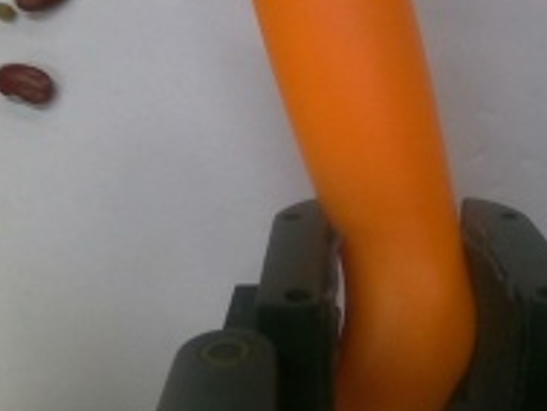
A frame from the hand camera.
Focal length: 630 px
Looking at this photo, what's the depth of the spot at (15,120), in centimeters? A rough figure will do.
16
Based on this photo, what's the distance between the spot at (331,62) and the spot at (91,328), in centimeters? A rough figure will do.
8
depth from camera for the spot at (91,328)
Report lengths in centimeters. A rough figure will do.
14
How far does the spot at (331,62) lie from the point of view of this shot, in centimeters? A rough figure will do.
9
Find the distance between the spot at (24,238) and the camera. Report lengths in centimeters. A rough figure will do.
15
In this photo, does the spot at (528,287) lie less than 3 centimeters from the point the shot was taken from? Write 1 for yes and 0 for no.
0
